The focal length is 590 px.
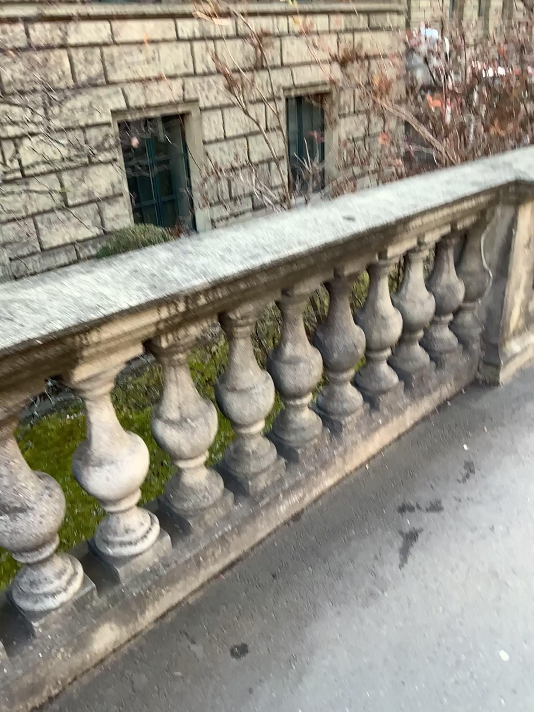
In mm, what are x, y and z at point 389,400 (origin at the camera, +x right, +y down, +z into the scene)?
(531, 225, 2529)

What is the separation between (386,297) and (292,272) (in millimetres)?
786

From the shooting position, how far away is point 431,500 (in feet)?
7.41

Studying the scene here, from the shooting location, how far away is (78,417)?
243 centimetres

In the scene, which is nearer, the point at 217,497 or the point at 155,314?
the point at 155,314

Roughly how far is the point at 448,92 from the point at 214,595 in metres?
3.09

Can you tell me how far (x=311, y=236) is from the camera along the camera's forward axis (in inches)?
69.8

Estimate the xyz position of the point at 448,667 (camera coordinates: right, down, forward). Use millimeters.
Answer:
(509, 894, 1646)

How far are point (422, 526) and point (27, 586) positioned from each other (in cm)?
134

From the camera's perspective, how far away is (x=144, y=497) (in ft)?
5.68

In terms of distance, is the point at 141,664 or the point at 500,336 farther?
the point at 500,336

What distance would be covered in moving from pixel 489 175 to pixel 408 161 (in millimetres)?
833

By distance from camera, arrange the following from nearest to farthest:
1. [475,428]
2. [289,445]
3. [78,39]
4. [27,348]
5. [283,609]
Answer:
[27,348], [78,39], [283,609], [289,445], [475,428]

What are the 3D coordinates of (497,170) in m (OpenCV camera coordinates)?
(1.01, -0.78, 2.57)

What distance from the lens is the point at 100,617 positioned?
1647 millimetres

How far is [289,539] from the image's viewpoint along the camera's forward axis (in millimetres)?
2088

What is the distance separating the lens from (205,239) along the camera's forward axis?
176 centimetres

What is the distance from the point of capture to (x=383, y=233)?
2.04 m

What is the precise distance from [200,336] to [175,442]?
1.07 feet

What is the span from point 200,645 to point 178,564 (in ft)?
0.78

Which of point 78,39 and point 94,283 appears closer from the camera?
point 94,283

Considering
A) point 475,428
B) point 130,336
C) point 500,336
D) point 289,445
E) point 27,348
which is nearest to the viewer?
point 27,348

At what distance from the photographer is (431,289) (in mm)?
2695
